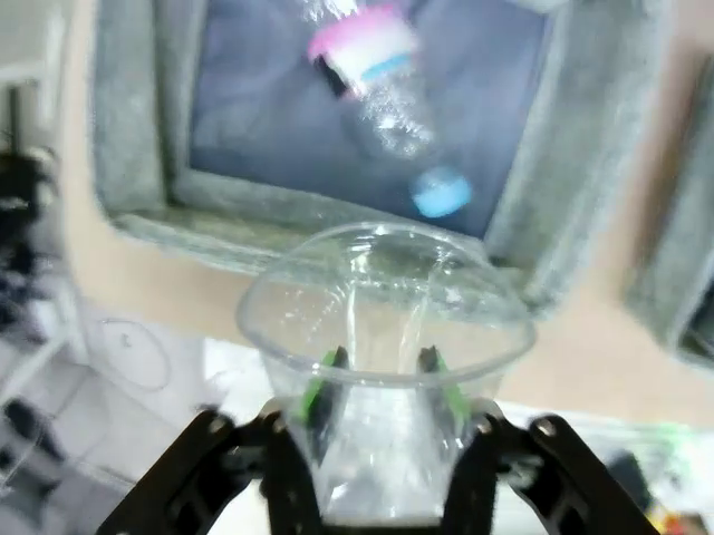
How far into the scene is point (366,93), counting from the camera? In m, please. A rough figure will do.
0.18 m

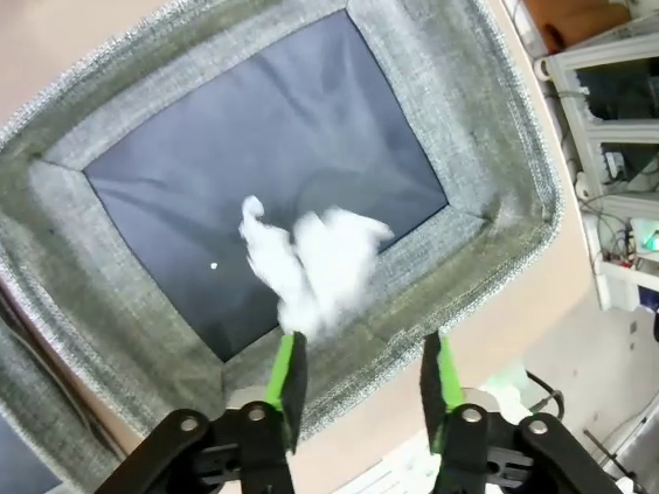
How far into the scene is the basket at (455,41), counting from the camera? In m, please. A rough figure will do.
0.25 m

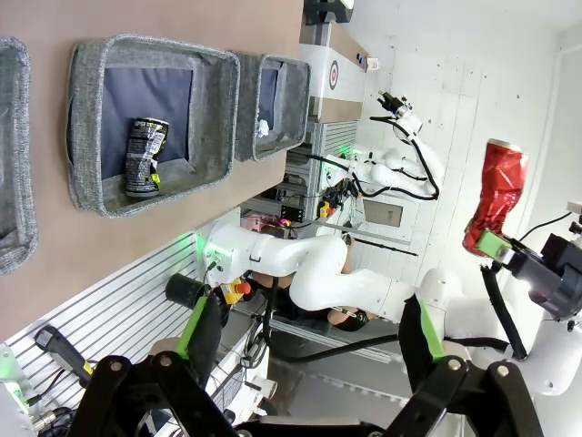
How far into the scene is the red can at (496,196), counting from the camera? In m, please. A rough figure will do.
0.30 m

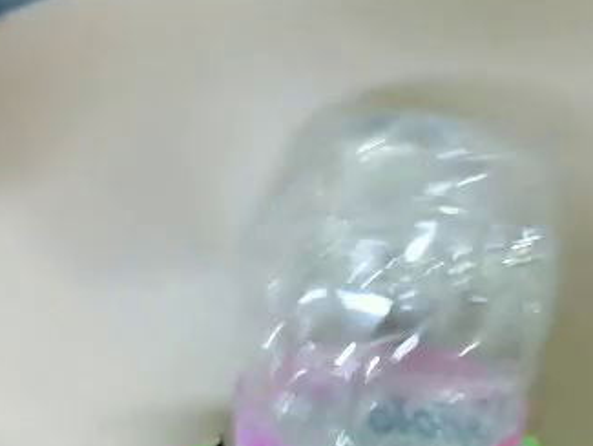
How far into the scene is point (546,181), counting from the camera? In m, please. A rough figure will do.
0.14 m

